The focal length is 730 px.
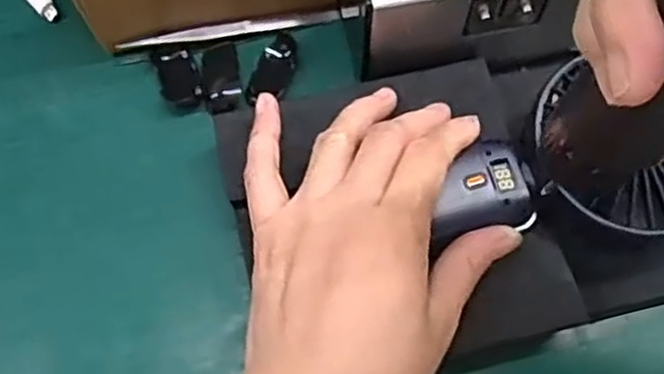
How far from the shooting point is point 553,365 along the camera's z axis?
348 mm

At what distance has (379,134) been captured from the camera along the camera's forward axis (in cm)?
30.5

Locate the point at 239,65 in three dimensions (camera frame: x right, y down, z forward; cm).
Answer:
(-4.9, -6.5, 38.7)

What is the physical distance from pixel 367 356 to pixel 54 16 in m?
0.272

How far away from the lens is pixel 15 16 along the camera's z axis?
0.404 metres

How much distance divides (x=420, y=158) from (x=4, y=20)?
0.849 ft

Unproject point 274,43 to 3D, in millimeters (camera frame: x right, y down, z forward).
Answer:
(-31, -77, 388)

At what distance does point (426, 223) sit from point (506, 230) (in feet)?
0.151

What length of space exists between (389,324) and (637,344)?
0.493ft

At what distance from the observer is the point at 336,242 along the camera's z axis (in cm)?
27.5

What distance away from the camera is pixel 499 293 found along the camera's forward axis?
312 millimetres

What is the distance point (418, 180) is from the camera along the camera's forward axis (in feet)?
0.937

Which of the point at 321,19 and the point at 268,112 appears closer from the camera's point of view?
the point at 268,112

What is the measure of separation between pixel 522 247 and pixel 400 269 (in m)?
0.076

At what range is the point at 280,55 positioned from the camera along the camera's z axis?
387 mm

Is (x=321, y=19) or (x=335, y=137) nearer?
(x=335, y=137)

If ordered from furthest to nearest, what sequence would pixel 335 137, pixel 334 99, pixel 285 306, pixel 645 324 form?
pixel 334 99
pixel 645 324
pixel 335 137
pixel 285 306

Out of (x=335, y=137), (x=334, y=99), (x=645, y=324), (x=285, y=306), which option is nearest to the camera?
(x=285, y=306)

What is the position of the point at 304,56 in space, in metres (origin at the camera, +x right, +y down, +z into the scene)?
(-0.015, -0.070, 0.390)

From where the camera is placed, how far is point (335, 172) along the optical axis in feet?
0.979

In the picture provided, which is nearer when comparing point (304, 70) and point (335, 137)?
point (335, 137)

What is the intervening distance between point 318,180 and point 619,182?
0.129 m

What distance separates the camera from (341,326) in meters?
0.261
